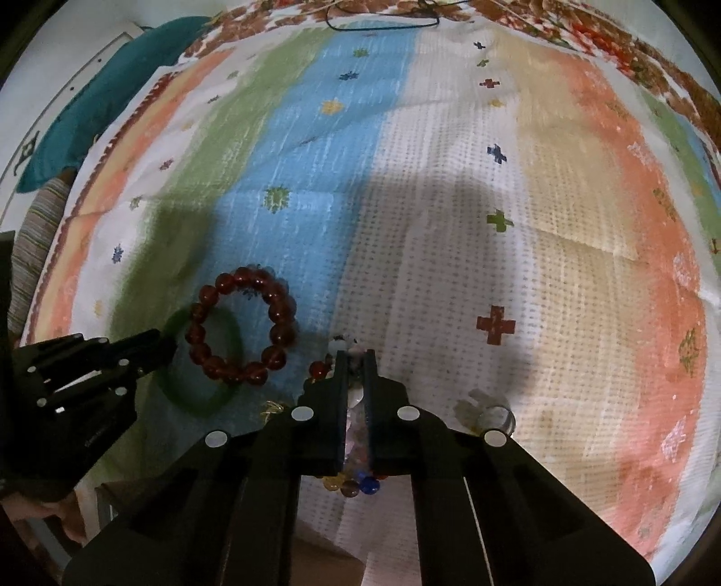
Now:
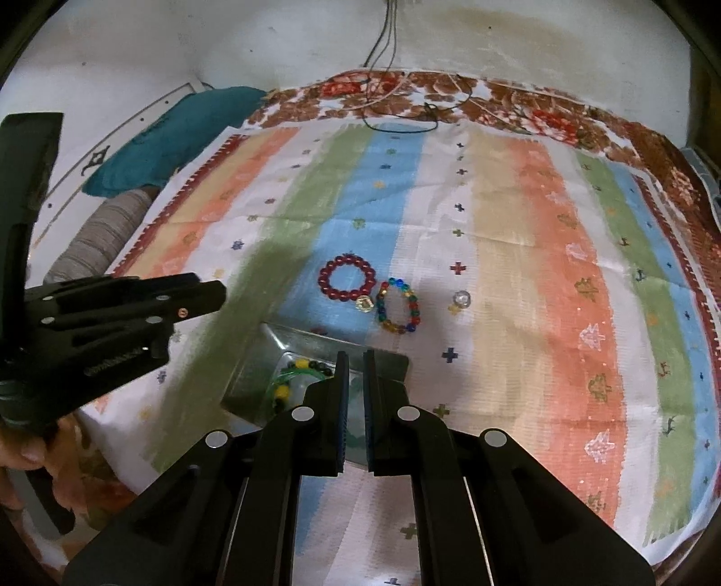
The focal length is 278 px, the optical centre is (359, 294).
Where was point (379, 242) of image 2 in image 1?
[314, 245]
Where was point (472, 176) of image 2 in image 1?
[512, 91]
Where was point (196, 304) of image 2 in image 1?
moved
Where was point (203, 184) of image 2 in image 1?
[116, 151]
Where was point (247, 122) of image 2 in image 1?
[183, 56]
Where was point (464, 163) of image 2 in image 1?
[492, 70]
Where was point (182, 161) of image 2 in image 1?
[102, 125]
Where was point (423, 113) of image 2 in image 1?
[417, 9]
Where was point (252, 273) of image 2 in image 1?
[124, 314]
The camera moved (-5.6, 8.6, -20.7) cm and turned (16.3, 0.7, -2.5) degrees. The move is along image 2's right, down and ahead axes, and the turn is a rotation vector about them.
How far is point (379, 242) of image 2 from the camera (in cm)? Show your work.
In image 1: (314, 245)
Lens distortion: small
Corrected for the turn = (314, 245) rotated by (-16.3, -0.7, 2.5) degrees = (311, 323)
Disparity in y = 323 - 242 = 81 px
Pixels from centre = 323 - 294 = 29 px
Depth = (focal length * move down - pixels from centre * move ahead) / disparity = (278 * 8.6 - 29 * (-20.7)) / 81 = (2390.8 - (-600.3)) / 81 = 2991.1 / 81 = 36.9 cm
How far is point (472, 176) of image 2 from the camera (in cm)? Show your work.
In image 1: (512, 91)
Lens distortion: too large to triangulate
Depth: about 43.2 cm
